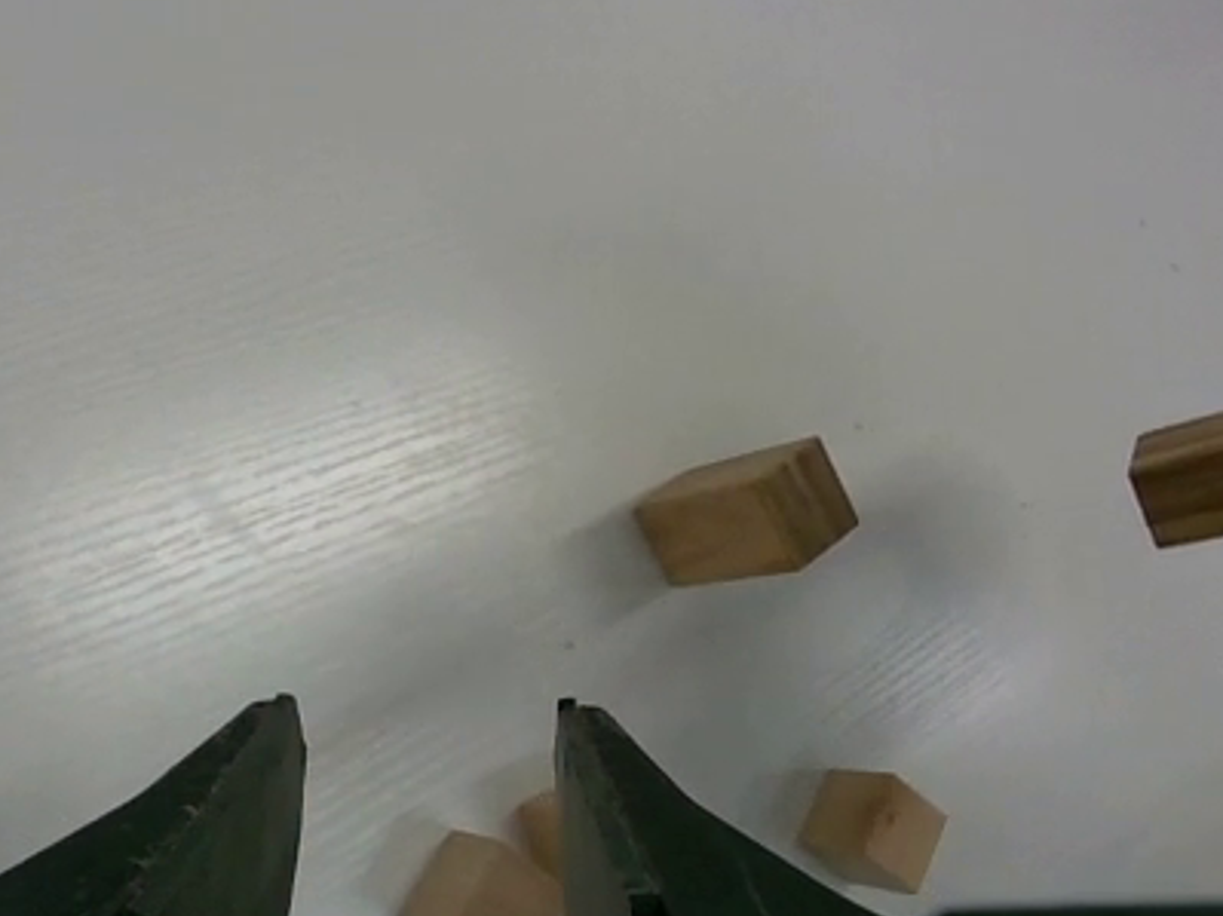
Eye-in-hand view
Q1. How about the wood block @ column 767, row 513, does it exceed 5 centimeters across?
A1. Nope.

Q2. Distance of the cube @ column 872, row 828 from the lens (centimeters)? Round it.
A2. Around 38 centimeters.

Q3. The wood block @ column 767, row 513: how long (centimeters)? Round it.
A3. Around 6 centimeters.

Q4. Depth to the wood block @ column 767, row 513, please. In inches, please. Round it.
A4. Around 13 inches.

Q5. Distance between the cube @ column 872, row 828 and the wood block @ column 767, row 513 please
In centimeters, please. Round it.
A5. Around 12 centimeters.

